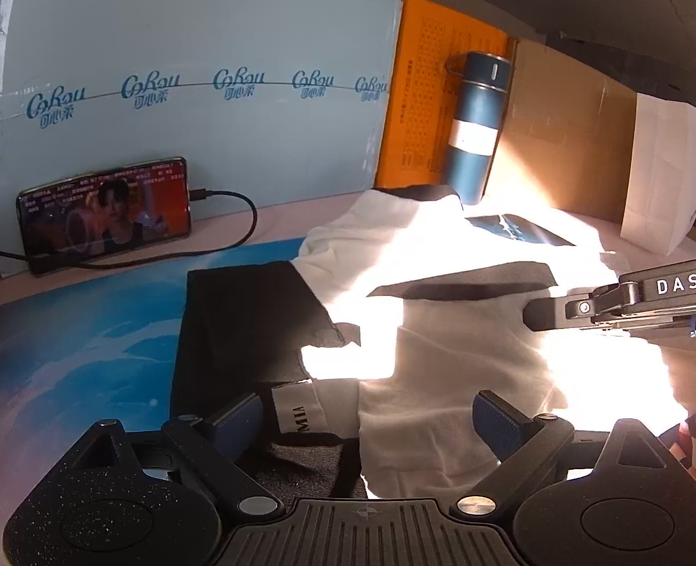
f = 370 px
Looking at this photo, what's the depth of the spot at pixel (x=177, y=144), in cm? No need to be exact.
Maybe 30 cm.

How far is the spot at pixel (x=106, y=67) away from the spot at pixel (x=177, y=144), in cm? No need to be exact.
Around 10 cm, point to point.

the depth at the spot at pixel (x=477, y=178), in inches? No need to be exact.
The camera is 19 in from the spot at pixel (x=477, y=178).

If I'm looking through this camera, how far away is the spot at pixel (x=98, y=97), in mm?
Estimated at 229 mm.

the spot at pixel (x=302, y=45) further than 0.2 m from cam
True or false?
true

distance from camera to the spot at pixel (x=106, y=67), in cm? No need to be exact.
Around 22 cm.

